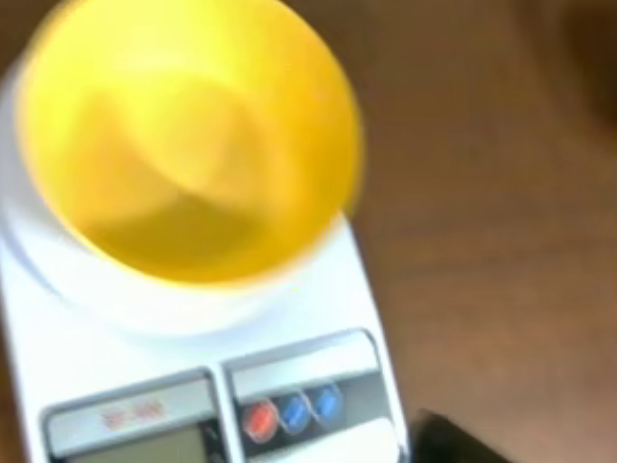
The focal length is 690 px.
Camera distance of point <30, 142>?
(A) 327 mm (B) 205 mm (C) 129 mm (D) 520 mm
B
Say the depth of point <503, 62>.
(A) 219 mm (B) 117 mm (C) 410 mm
C
Calculate the distance from point <381, 455> to point <30, 142>.
(A) 355 mm (B) 192 mm (C) 103 mm
B
